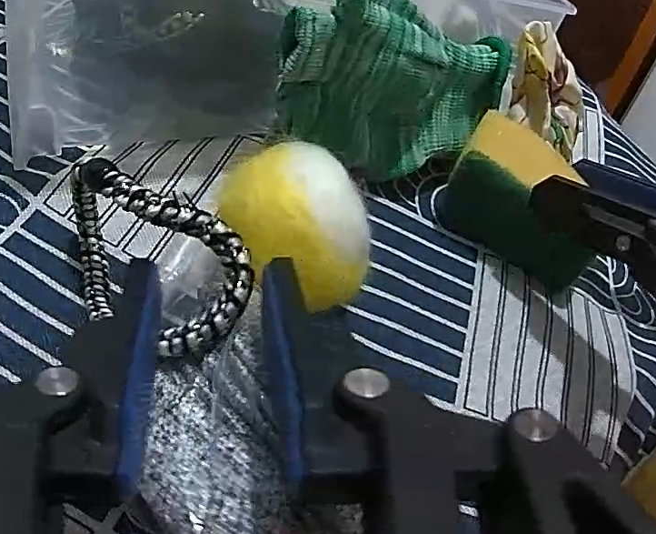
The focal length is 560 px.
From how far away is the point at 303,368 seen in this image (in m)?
0.092

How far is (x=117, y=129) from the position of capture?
0.177 m

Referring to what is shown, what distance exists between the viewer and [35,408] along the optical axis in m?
0.072

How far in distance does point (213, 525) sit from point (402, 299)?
0.333 ft

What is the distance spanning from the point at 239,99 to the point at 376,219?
67 millimetres

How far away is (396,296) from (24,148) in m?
0.133

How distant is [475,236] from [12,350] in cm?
16.6

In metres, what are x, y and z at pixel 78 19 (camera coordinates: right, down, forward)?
(-0.068, -0.067, 0.132)

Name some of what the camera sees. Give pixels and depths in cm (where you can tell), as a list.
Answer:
- yellow-and-white plush ball (296,226): 14.0 cm
- yellow-green sponge (510,208): 20.1 cm
- black-and-white braided cord (231,252)
- green knitted cloth (382,95): 18.0 cm
- clear plastic bin (214,22)

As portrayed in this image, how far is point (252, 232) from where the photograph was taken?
0.142m

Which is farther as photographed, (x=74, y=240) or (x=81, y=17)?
(x=74, y=240)

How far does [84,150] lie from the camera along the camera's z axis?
0.178 meters

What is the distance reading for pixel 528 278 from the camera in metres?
0.211

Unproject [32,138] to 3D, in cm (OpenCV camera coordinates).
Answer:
(-9.6, -4.0, 16.1)

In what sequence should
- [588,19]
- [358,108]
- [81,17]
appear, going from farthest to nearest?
1. [588,19]
2. [358,108]
3. [81,17]

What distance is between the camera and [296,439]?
8.0 cm

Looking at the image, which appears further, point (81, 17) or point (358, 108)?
point (358, 108)

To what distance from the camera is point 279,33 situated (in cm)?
17.1
